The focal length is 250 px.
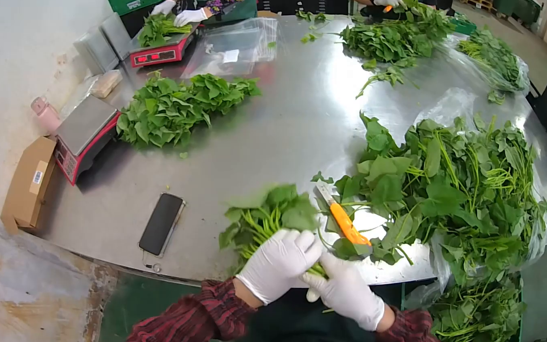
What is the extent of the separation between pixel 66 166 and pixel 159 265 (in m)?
0.57

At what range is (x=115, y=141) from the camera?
75.3 cm

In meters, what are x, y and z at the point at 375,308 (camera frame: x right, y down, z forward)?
(0.139, 0.184, 0.275)

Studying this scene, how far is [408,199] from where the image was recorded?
1.767 ft

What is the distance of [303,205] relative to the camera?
44.5 cm

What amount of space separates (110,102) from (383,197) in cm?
120.7

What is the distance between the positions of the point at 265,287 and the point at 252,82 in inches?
26.80

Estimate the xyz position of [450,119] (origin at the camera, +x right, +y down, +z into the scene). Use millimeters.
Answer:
(589, -170, 655)

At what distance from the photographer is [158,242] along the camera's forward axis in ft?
1.79

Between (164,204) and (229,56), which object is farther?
(229,56)

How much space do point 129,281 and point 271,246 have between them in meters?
1.44

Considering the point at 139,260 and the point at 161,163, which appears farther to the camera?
the point at 161,163

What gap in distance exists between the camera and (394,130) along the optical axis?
67.5 cm

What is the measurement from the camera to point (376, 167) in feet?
1.68

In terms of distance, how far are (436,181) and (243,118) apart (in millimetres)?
616

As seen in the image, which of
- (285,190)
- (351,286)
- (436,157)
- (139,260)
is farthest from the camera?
(139,260)

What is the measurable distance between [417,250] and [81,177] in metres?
1.09

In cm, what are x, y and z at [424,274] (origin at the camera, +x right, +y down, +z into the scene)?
(35.1, 23.7, 45.7)

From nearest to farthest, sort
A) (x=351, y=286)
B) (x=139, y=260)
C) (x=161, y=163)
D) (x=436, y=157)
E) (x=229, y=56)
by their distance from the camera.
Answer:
1. (x=351, y=286)
2. (x=436, y=157)
3. (x=139, y=260)
4. (x=161, y=163)
5. (x=229, y=56)

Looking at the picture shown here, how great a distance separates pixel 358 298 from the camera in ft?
0.91

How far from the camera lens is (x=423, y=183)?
501 millimetres

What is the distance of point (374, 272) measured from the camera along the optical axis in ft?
1.56
